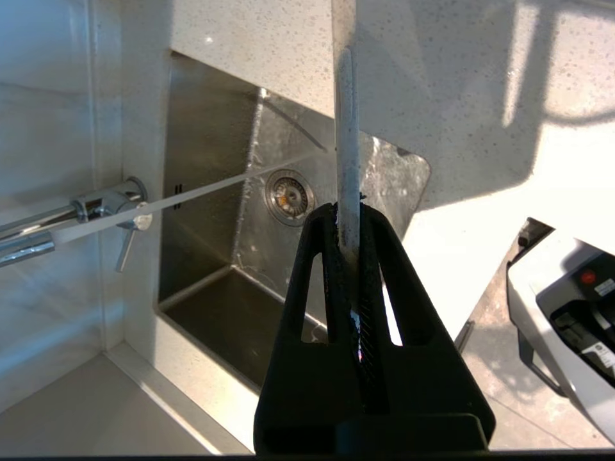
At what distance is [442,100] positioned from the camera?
392 mm

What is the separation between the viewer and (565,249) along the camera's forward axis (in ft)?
3.200

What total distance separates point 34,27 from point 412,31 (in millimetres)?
496

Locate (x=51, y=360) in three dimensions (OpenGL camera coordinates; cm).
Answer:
(-56.0, -28.6, -89.0)

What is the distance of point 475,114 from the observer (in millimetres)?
380

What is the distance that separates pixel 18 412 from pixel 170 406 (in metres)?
0.315

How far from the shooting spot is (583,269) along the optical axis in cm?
93.9

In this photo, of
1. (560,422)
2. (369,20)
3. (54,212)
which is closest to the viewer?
(369,20)

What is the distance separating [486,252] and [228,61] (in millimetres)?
398

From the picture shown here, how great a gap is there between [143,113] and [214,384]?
53.0cm

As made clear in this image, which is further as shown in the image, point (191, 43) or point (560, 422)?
point (560, 422)

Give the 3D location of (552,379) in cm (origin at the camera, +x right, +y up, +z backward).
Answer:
(63.5, -38.5, -105.0)

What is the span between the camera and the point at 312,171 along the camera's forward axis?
84.2cm

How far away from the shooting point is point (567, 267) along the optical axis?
98.0 cm

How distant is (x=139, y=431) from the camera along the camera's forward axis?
0.902m

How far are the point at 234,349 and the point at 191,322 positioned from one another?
4.69 inches

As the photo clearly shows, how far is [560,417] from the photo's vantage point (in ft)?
4.132

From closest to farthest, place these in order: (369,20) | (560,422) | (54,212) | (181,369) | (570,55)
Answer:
1. (570,55)
2. (369,20)
3. (54,212)
4. (181,369)
5. (560,422)

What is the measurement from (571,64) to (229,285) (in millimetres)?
863

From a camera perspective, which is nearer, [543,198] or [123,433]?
[543,198]

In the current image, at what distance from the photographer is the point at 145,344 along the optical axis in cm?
94.8

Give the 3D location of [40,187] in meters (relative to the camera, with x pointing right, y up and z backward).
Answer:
(-0.436, 0.070, -0.667)

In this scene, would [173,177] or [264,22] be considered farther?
[173,177]
